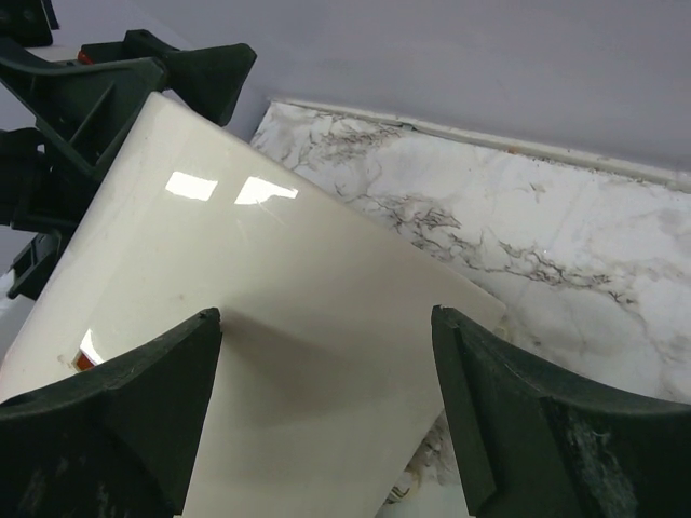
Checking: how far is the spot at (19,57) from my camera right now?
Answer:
Close to 251 mm.
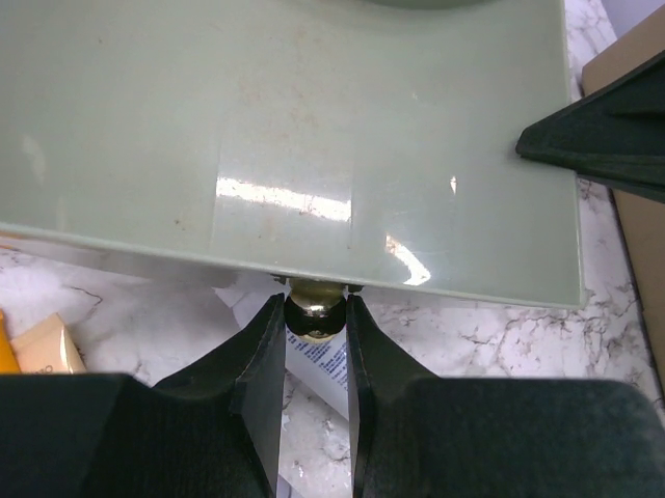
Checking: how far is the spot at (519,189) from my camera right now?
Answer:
Close to 189 mm.
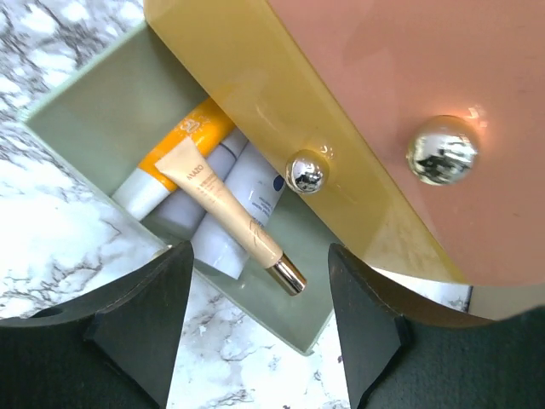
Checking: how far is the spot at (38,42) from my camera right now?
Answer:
Close to 223 mm.
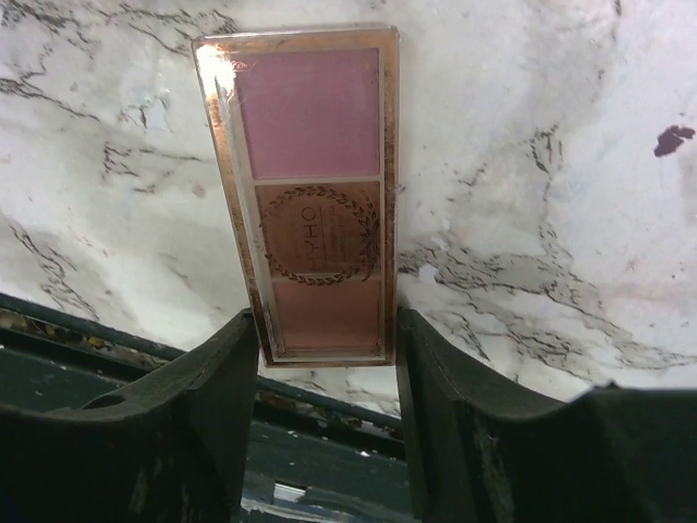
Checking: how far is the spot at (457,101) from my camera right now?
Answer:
Close to 110 mm.
